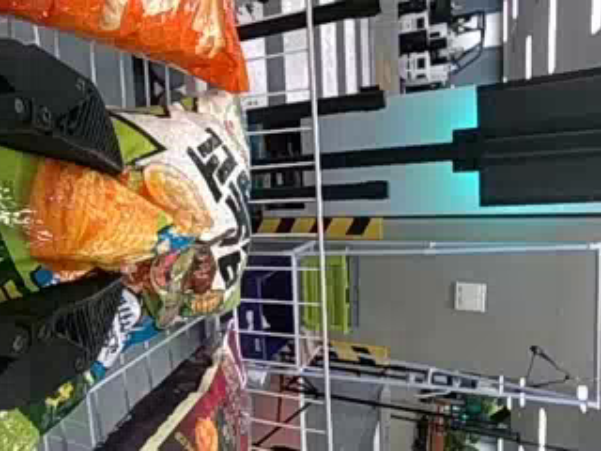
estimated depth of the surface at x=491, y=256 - 183.1 centimetres
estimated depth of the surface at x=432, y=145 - 111.9 centimetres
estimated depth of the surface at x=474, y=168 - 111.4 centimetres
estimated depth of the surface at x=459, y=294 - 189.1 centimetres
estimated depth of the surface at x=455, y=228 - 186.0 centimetres
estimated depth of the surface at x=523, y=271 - 180.0 centimetres
